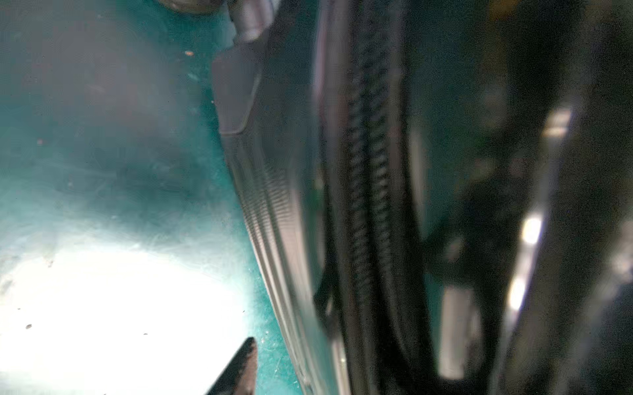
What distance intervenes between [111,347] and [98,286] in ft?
0.116

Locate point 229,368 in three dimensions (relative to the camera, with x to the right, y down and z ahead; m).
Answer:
(-0.027, 0.051, 0.071)

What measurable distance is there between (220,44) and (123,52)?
0.041m

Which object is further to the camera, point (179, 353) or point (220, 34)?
point (179, 353)

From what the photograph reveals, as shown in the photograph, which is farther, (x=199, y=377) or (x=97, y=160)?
(x=199, y=377)

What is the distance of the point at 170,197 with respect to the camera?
116 mm

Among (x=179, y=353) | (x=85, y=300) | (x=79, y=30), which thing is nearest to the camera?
(x=79, y=30)

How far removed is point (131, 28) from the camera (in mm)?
92

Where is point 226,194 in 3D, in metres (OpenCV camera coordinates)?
(-0.053, -0.003, 0.132)

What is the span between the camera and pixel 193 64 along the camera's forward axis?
0.352 feet

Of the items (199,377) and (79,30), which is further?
(199,377)

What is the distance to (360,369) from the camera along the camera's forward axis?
69mm

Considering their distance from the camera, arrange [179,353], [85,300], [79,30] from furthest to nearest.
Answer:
[179,353], [85,300], [79,30]

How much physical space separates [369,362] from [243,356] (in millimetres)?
43

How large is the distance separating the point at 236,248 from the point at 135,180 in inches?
2.52

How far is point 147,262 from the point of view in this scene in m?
0.116

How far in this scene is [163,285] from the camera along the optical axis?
4.86 inches

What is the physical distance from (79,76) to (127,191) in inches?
1.80

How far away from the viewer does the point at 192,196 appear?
0.398 ft

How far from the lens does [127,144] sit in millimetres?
101

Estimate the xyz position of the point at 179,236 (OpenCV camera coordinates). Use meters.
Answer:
(-0.075, 0.019, 0.122)

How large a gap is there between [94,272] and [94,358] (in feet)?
0.151

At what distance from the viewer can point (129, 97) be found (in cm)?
9.8
